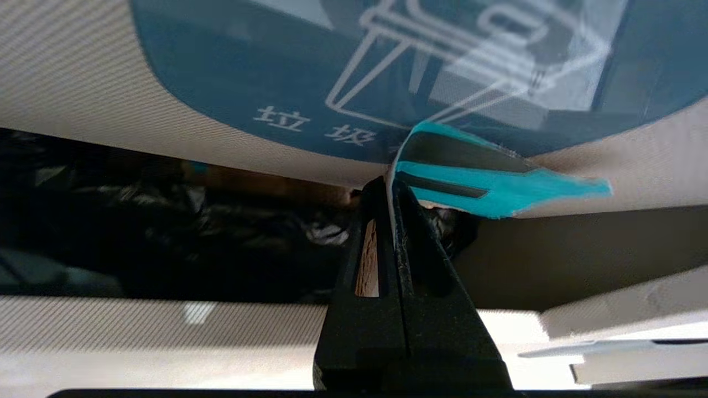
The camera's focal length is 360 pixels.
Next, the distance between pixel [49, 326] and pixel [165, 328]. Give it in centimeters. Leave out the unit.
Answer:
3.1
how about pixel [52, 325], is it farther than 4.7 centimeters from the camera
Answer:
yes
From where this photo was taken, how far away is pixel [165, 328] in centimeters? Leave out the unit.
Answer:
11.8
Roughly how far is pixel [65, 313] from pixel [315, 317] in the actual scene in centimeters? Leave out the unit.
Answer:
7.8
